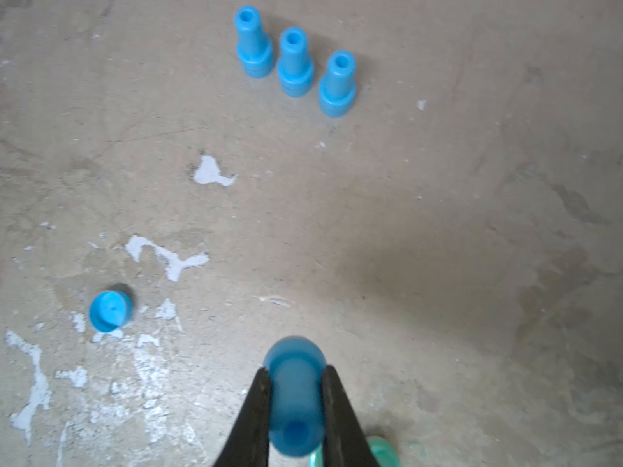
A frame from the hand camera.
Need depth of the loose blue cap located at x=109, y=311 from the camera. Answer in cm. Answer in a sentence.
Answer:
The range from the camera to the loose blue cap located at x=109, y=311 is 19 cm.
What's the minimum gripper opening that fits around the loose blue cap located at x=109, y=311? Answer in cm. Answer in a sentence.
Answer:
The width across the loose blue cap located at x=109, y=311 works out to 3 cm.
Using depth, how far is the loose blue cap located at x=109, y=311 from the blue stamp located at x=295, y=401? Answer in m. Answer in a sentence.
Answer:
In the real scene, the loose blue cap located at x=109, y=311 and the blue stamp located at x=295, y=401 are separated by 0.17 m, point to point.
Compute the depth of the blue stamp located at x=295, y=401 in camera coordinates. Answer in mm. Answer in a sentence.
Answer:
The camera is separated from the blue stamp located at x=295, y=401 by 79 mm.
